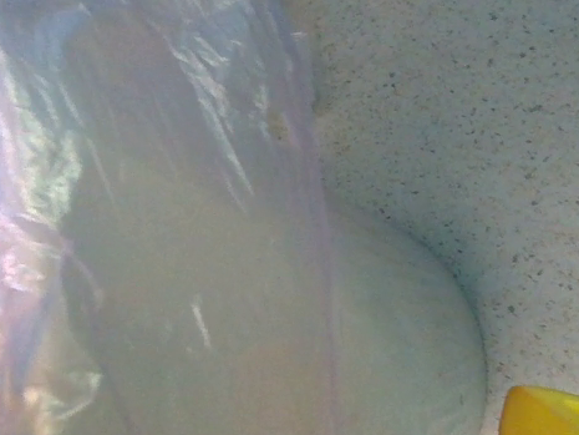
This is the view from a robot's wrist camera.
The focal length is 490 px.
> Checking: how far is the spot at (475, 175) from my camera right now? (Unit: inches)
13.1 inches
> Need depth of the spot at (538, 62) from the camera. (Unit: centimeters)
32.0 centimeters
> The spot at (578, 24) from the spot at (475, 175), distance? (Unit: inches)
4.3 inches
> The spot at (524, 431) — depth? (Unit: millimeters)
85 millimeters
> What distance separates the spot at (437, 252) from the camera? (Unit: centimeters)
33.7 centimeters
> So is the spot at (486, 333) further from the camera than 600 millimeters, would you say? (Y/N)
N
